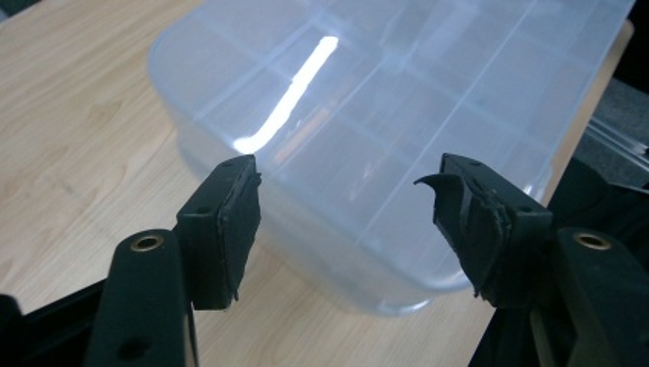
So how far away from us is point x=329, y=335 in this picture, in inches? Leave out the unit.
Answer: 10.8
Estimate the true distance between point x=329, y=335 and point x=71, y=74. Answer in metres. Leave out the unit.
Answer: 0.379
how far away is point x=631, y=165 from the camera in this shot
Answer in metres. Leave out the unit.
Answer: 1.139
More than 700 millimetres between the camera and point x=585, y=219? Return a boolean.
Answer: false
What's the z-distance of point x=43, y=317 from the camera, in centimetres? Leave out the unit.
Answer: 6.1
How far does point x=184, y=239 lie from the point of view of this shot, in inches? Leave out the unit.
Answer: 2.9
